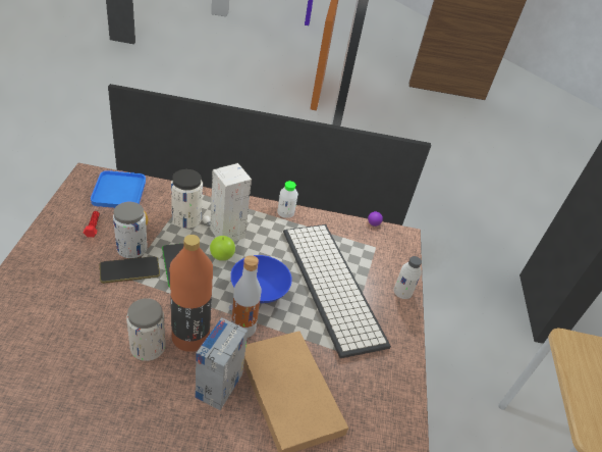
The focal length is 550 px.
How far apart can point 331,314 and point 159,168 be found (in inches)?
39.22

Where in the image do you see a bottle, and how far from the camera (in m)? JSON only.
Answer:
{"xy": [408, 278], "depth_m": 1.400}

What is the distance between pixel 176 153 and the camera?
1966 mm

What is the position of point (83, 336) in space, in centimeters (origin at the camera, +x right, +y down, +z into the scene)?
(-49.6, 25.0, 122.1)

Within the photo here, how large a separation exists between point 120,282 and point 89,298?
87 mm

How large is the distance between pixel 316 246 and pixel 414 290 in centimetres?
28.5

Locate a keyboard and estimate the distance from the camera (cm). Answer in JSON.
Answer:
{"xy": [335, 292], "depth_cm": 141.0}

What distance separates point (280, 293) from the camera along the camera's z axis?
1.381 metres

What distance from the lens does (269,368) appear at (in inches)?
47.10

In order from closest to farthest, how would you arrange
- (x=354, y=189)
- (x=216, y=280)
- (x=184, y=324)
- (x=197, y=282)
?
1. (x=197, y=282)
2. (x=184, y=324)
3. (x=216, y=280)
4. (x=354, y=189)

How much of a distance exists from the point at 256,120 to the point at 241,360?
0.931m

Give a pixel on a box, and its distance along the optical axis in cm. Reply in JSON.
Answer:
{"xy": [292, 393], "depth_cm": 116.1}

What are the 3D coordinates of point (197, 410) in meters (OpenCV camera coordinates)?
(-0.216, 0.384, 1.132)

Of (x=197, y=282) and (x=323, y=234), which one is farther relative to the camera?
(x=323, y=234)

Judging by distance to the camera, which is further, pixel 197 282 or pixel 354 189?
pixel 354 189

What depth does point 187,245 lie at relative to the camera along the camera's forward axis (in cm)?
105.1

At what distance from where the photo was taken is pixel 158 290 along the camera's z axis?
1.351m

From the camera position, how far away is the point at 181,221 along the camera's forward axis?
59.27 inches

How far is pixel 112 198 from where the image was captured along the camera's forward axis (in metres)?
1.572

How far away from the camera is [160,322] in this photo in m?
1.144
